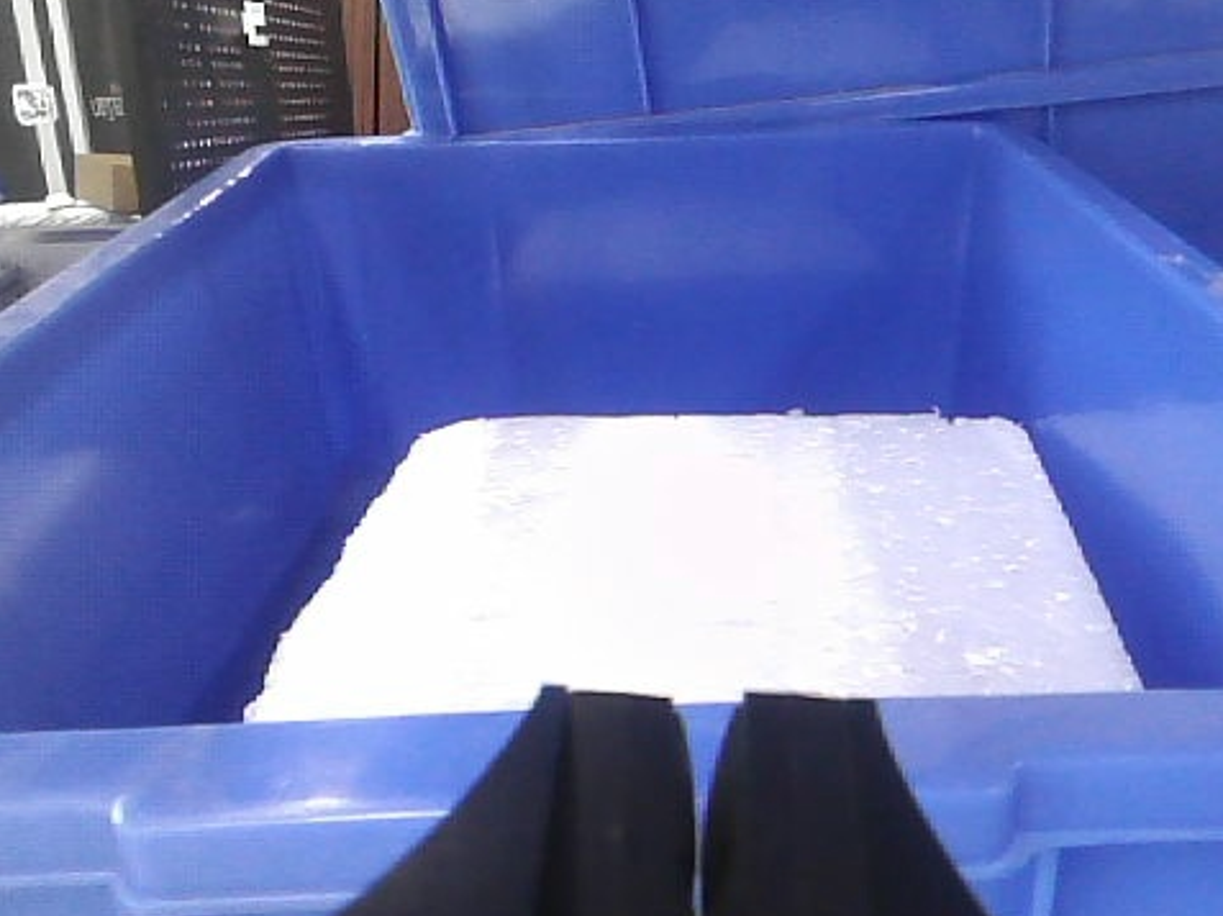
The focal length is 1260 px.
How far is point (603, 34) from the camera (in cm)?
58.1
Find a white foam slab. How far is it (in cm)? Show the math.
Pixel: (696, 558)
Edge pixels: (334, 572), (1077, 545)
Size in the image = √((1077 - 334)² + (572 - 545)²) = 743 px
Real size ≈ 24.9 cm
Distance = focal length × real size / size in the image = 1260 × 24.9 / 743 = 42.2 cm
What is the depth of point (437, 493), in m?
0.480
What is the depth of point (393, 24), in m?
0.614
